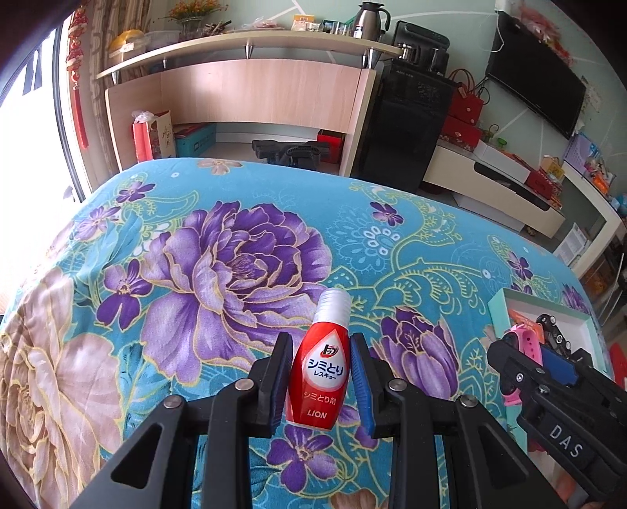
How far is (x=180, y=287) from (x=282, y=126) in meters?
1.459

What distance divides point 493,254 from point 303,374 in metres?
0.335

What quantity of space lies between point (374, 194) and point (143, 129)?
120.2 cm

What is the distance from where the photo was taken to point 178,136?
102.6 centimetres

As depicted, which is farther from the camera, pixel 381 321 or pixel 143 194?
pixel 143 194

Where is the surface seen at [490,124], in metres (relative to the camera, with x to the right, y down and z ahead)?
(1.122, -0.993, 1.031)

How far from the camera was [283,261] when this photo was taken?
0.225 metres

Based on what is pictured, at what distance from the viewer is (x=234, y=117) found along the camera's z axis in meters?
1.103

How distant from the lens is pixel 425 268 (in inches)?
9.72

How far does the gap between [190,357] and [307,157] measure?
103.6 cm

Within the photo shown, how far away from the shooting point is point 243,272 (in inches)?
8.31

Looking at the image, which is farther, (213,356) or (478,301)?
(478,301)

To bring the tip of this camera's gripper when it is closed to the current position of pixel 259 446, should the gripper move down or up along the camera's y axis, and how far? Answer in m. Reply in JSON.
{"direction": "down", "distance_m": 0.074}

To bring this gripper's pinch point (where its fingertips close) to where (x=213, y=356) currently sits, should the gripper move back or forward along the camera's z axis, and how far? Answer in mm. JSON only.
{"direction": "forward", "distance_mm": 27}

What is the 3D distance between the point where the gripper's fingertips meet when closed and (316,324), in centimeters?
1.9

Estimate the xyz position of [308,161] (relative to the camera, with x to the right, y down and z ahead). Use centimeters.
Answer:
(-4.5, -53.9, 103.9)

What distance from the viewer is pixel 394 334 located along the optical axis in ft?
0.640

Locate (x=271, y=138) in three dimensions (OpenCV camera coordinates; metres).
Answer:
(-0.300, -0.896, 1.354)

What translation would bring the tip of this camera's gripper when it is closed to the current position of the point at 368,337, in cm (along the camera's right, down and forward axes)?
(4.1, 1.5, 5.9)

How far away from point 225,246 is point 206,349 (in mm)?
107

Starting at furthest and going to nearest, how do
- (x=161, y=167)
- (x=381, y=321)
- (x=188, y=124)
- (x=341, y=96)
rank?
(x=188, y=124) > (x=341, y=96) > (x=161, y=167) > (x=381, y=321)

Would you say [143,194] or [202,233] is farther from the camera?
[143,194]

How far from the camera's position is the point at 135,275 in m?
0.181

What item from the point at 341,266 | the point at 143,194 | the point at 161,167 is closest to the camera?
the point at 341,266

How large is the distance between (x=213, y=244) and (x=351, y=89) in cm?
119.5

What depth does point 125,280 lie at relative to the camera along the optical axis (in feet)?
0.577

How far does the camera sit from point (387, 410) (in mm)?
67
